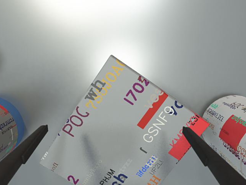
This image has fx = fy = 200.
<question>please estimate depth for the spot at pixel column 110, row 4</question>
<answer>199 mm</answer>
<question>please estimate depth for the can at column 245, row 137</question>
<answer>151 mm</answer>
<question>please estimate depth for the box at column 122, row 132</question>
<answer>182 mm</answer>
